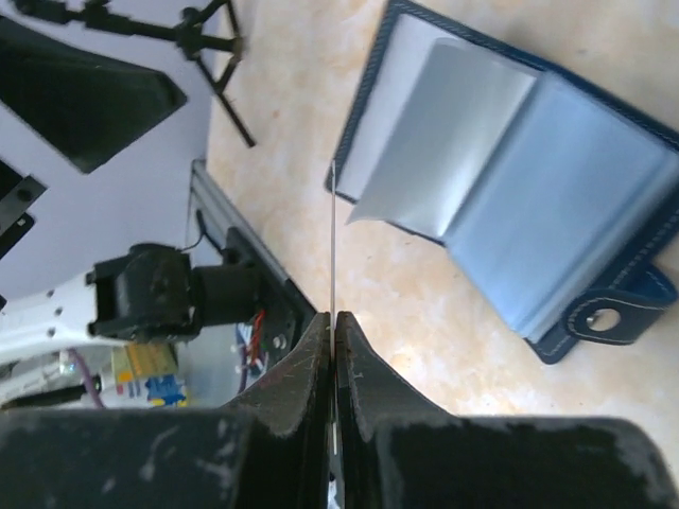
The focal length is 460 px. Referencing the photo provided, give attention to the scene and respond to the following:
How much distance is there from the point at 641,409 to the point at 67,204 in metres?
0.703

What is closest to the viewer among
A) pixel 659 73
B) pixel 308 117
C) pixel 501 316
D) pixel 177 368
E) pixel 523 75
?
pixel 659 73

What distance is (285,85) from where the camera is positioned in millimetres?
422

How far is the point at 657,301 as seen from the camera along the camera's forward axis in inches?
5.77

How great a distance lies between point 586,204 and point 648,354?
0.061m

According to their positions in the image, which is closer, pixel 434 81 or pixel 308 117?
pixel 434 81

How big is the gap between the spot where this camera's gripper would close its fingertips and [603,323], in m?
0.089

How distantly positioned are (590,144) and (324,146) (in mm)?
228

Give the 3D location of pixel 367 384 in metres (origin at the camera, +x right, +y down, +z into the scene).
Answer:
(0.005, 0.025, 0.087)

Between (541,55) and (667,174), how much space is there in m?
0.081

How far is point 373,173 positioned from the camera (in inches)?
8.11

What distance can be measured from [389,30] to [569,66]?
0.078m

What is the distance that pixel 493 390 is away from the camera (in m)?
0.233

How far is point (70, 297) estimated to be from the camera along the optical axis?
408 millimetres

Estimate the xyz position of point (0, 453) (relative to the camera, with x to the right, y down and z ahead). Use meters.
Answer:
(-0.023, 0.014, 0.032)

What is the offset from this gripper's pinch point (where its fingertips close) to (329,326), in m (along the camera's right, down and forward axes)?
(-0.002, -0.002, -0.022)

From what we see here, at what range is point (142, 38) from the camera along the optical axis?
1.967 feet

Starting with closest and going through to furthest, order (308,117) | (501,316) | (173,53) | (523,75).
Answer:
1. (523,75)
2. (501,316)
3. (308,117)
4. (173,53)

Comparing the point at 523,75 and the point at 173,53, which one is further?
the point at 173,53

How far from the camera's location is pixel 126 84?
164 millimetres

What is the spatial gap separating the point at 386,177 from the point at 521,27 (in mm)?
92

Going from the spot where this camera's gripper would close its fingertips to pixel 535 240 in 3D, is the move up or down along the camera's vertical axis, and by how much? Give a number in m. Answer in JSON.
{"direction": "up", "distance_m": 0.028}

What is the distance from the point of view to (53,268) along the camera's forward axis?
0.679 m

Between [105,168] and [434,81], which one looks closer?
[434,81]

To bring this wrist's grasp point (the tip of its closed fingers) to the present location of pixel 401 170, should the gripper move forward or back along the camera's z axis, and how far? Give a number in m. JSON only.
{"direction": "forward", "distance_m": 0.063}

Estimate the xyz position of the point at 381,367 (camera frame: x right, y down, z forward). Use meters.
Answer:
(0.009, 0.024, 0.096)

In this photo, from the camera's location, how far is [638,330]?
5.96 inches
